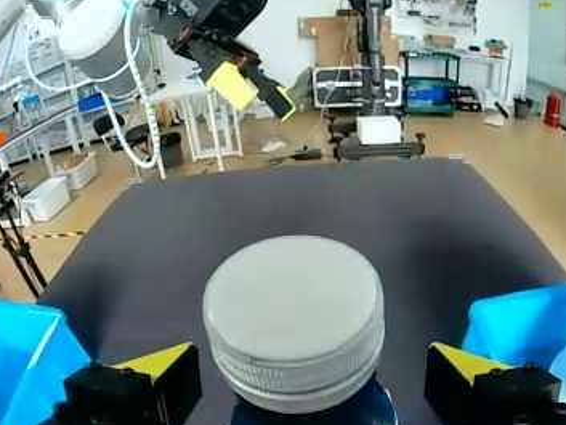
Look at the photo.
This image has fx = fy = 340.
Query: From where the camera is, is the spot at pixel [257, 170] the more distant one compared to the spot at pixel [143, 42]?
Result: yes
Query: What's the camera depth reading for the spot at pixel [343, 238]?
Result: roughly 41.6 cm
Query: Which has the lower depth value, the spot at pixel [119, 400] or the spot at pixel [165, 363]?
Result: the spot at pixel [119, 400]
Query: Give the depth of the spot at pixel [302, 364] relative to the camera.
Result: roughly 5.8 cm
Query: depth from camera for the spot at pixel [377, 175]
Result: roughly 55.8 cm
